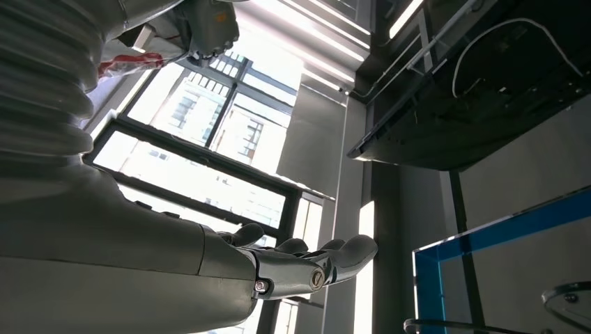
**The spot at [343, 73] closer than 100 centimetres to the lens? Reply YES or NO.**
NO.

**Could you tell me how far apart the spot at [343, 73] and the spot at [366, 90] really are? Round it. Don't use digits.**
Forty centimetres.

**Depth of the spot at [366, 90] from the viewer? Round it. Don't use digits.**
Three hundred thirteen centimetres.

**Report the depth value at the spot at [346, 51]. Round it. Don't use digits.**
Two hundred eighty centimetres.

